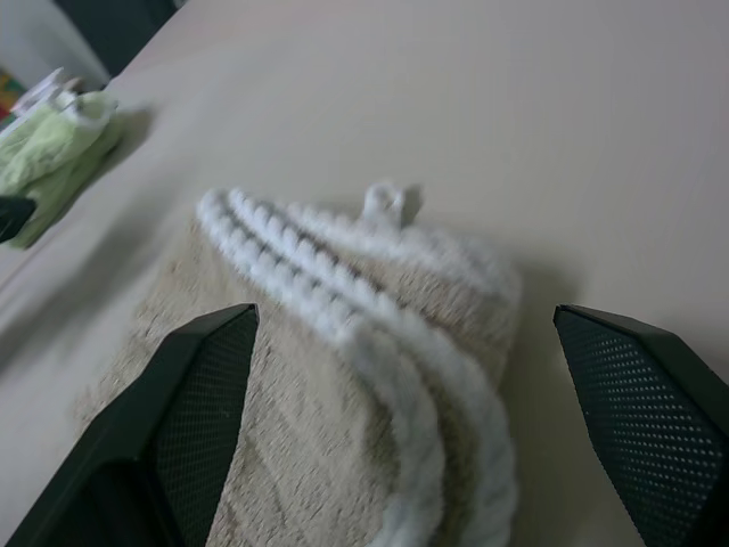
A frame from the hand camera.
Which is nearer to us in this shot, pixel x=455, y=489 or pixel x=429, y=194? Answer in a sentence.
Pretty sure it's pixel x=455, y=489.
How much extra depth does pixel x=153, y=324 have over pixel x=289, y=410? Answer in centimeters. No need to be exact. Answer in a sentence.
I'd say 7 centimetres.
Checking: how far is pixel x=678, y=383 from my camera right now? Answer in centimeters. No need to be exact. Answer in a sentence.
It's about 6 centimetres away.
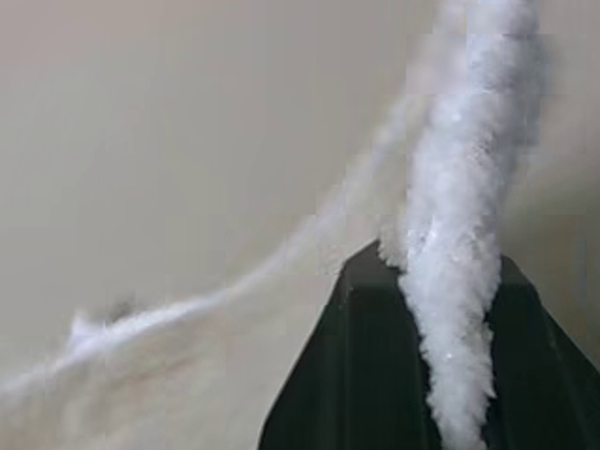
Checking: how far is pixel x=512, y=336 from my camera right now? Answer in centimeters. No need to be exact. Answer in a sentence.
It's about 7 centimetres away.
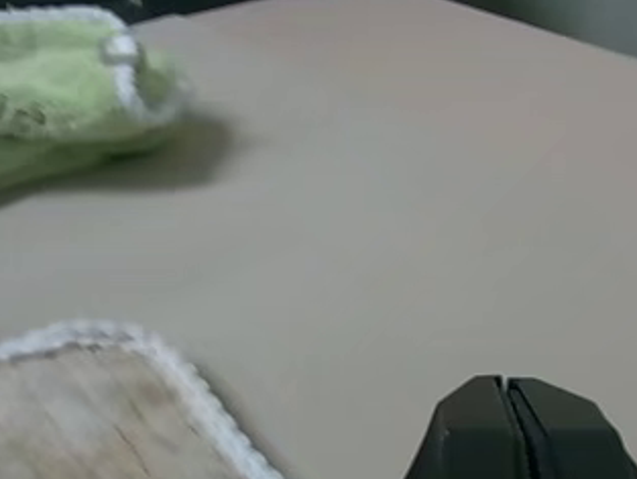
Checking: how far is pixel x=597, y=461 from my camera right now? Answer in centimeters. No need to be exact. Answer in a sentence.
It's about 7 centimetres away.
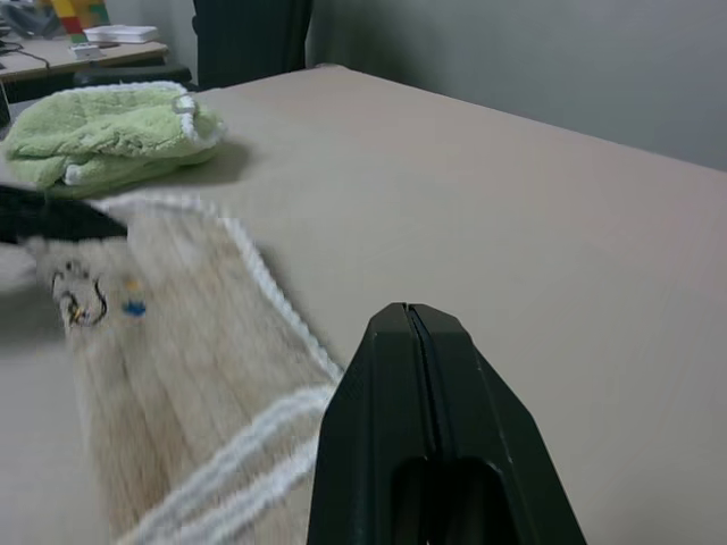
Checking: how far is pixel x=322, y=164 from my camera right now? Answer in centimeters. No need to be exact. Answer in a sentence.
It's about 43 centimetres away.
